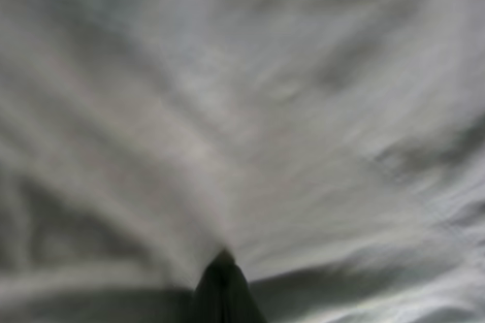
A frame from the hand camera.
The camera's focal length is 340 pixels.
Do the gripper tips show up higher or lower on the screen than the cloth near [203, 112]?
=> lower
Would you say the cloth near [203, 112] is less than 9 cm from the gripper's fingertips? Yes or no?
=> yes
